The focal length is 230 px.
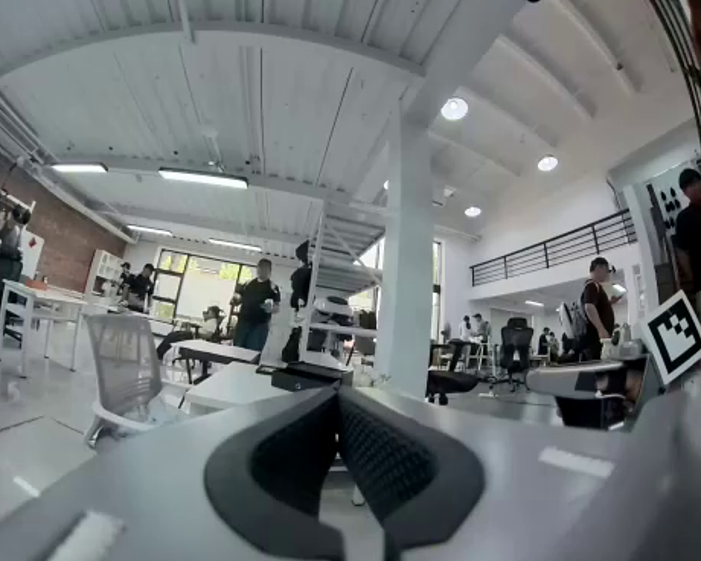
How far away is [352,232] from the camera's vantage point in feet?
6.820

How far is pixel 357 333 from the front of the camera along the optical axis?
145.9 cm

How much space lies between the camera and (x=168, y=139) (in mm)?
2134

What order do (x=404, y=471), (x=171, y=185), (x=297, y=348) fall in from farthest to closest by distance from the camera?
1. (x=171, y=185)
2. (x=297, y=348)
3. (x=404, y=471)

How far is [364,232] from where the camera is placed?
204.1 centimetres

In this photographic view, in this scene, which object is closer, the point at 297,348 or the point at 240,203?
the point at 297,348

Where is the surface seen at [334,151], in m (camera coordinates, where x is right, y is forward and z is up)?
(-0.178, 2.500, 1.531)

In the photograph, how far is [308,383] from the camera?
2.483ft

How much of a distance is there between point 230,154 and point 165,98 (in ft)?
3.498

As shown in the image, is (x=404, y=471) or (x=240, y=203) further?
(x=240, y=203)

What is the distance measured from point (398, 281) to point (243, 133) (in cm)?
242.2

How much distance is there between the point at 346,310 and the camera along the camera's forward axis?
174.5 centimetres

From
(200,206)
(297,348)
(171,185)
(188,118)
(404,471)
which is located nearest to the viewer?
(404,471)

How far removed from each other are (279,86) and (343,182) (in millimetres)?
1559

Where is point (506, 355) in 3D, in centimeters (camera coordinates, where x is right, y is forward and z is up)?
(255.9, 330.1, -123.6)

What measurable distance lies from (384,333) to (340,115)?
207.8 cm

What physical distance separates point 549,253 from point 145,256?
34.324ft

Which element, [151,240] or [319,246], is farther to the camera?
[151,240]

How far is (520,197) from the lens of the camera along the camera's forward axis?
232.13 inches

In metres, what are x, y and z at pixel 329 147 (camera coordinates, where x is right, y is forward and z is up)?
(-0.226, 2.429, 1.551)

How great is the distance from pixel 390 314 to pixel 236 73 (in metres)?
2.385

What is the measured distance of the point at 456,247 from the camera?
244.73 inches

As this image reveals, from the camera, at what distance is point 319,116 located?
200.8cm
